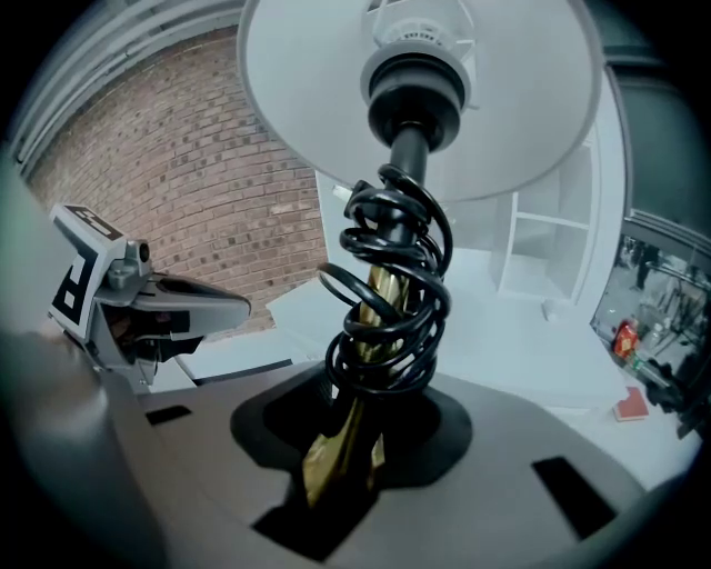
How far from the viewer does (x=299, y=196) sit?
842mm

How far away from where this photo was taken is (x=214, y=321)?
11.0 cm

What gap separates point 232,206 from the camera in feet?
2.39

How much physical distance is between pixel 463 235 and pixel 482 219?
0.11 m

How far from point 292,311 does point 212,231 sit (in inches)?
28.59

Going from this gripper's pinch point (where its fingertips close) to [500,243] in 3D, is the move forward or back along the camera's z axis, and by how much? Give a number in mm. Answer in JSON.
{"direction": "forward", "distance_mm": 357}

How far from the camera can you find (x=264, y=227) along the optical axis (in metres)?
0.83

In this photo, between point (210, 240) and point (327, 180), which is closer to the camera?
point (327, 180)

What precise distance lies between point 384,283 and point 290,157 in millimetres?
1021

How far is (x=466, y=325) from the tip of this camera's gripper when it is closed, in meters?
0.38

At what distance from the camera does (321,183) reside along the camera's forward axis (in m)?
0.65

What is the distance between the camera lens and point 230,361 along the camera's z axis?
37.57 inches

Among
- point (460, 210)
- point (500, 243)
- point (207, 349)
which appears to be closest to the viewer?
point (500, 243)

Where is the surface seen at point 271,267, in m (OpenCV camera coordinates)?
(-0.504, -0.087, 0.922)

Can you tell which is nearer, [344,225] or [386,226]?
[386,226]

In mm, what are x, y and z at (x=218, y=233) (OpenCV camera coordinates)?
(-760, -263, 746)

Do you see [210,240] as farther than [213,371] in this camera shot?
No

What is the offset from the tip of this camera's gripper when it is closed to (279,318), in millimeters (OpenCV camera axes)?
(-257, 69, 425)

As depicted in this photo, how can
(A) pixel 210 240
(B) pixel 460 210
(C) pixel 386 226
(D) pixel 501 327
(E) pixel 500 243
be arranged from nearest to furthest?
(C) pixel 386 226 < (D) pixel 501 327 < (E) pixel 500 243 < (B) pixel 460 210 < (A) pixel 210 240

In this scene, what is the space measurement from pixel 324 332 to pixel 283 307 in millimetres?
207

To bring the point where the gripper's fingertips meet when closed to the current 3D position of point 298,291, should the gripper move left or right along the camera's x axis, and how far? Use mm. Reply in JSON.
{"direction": "left", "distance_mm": 222}

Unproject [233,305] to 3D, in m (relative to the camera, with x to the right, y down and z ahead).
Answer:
(-0.110, 0.020, 0.130)

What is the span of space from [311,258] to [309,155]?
904 millimetres

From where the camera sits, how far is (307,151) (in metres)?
0.12

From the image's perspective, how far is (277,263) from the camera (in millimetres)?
927

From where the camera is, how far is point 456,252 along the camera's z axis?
68.1cm

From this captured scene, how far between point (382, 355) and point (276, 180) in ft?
3.30
